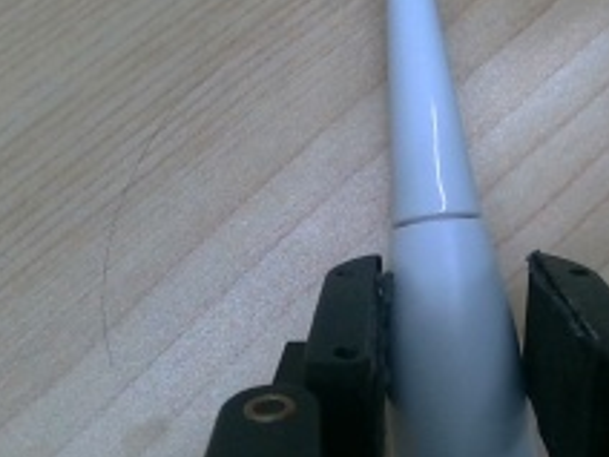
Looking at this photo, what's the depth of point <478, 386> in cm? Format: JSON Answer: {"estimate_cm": 8.5}
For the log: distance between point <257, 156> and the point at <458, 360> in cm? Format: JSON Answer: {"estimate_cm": 6.0}
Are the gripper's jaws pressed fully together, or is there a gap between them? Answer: There is a gap between the jaws, with a pale object lying in it.
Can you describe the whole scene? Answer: A smooth, pale bluish-white tapered object with a thin seam around it lies between two black gripper jaws. Behind it is a light surface with diagonal wood grain, and a thin, dark curved line is visible on the left.
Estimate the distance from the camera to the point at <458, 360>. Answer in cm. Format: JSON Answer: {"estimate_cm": 8.6}
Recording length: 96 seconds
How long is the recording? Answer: The recording is 96 seconds long.
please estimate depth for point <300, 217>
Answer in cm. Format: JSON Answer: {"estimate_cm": 12.3}
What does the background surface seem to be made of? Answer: It seems to be made of light-coloured wood or a wood-look material.
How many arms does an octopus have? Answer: An octopus has eight arms.
